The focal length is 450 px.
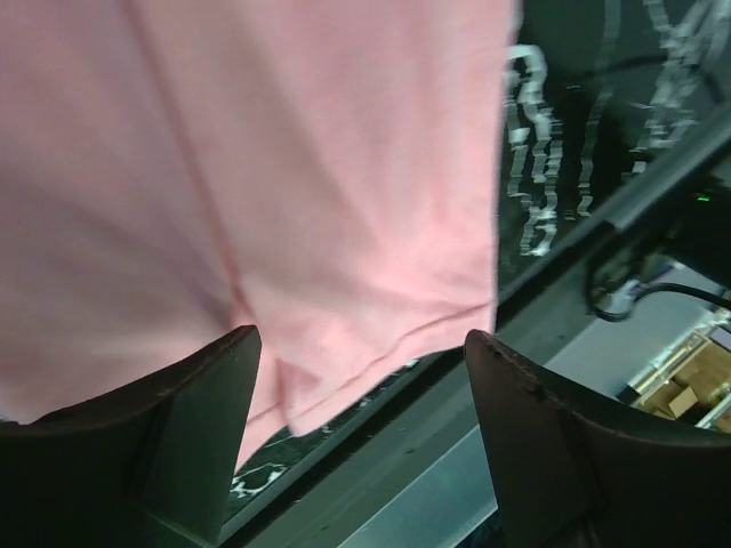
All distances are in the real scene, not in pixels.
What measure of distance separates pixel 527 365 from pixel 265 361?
0.347 ft

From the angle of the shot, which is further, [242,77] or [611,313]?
[611,313]

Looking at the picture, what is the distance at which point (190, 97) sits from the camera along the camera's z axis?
11.3 cm

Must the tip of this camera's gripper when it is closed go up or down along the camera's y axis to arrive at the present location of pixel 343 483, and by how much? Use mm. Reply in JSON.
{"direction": "down", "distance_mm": 124}

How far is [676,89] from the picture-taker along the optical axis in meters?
0.247

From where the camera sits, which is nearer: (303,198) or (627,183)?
(303,198)

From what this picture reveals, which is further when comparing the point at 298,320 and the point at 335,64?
the point at 298,320

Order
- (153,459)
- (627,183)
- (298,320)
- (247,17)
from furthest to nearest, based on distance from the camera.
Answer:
1. (627,183)
2. (298,320)
3. (247,17)
4. (153,459)

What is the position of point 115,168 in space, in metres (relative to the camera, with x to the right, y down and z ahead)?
(-0.064, -0.028, 0.113)

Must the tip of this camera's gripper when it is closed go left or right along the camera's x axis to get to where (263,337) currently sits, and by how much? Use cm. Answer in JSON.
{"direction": "left", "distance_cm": 3.7}

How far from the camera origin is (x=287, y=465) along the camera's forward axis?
0.253 m

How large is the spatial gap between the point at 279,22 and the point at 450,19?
0.189 feet

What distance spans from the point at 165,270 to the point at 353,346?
8.6 cm

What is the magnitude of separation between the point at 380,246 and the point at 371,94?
58mm

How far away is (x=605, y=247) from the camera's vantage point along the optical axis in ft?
1.041

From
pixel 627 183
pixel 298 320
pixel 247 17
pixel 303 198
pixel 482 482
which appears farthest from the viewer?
pixel 482 482

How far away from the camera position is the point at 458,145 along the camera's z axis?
0.167 m

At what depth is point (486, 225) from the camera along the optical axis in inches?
7.93

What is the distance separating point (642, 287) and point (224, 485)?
1.193ft

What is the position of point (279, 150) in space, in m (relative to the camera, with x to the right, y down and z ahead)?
(-0.027, -0.039, 0.134)

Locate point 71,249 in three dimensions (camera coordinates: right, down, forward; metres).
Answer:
(-0.079, -0.008, 0.118)

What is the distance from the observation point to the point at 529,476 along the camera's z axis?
9.2 cm

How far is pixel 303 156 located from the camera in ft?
0.456

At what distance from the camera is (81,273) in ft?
0.405

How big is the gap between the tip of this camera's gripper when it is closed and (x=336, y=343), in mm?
39

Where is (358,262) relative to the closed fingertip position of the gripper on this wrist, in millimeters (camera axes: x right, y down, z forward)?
(-2, -26, 24)

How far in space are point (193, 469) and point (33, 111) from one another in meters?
0.086
